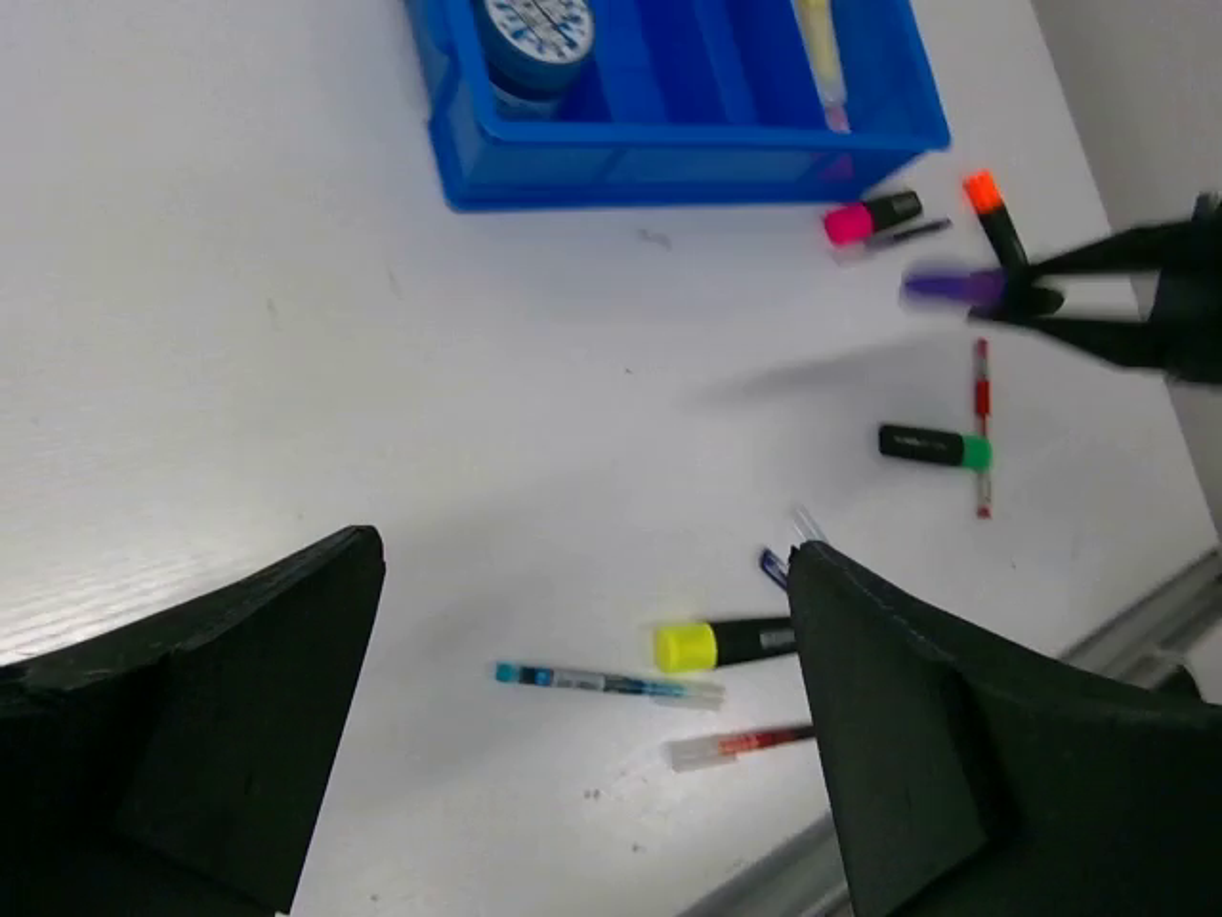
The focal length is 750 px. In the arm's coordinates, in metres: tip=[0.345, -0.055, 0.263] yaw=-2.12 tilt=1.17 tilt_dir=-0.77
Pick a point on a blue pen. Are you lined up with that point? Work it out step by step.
Blue pen: at (680, 692)
Going straight down, the gripper lands at: (370, 605)
Error right in the picture: about 0.178 m
Error up in the picture: about -0.045 m
Picture right, in the arm's axes = (cos(yaw), sin(yaw)) = (cos(-2.12), sin(-2.12)) = (-0.522, -0.853)
Picture up, in the arm's axes = (-sin(yaw), cos(yaw)) = (0.853, -0.522)
Move = error right * picture right + error up * picture up = 0.178 * (-0.522, -0.853) + (-0.045) * (0.853, -0.522) = (-0.131, -0.128) m
Goal = tip + move = (0.345, -0.055) + (-0.131, -0.128) = (0.214, -0.183) m
Length of the move = sqrt((-0.131)^2 + (-0.128)^2) = 0.183 m
Lined up (within 0.02 m)? 0.183 >= 0.02, so no
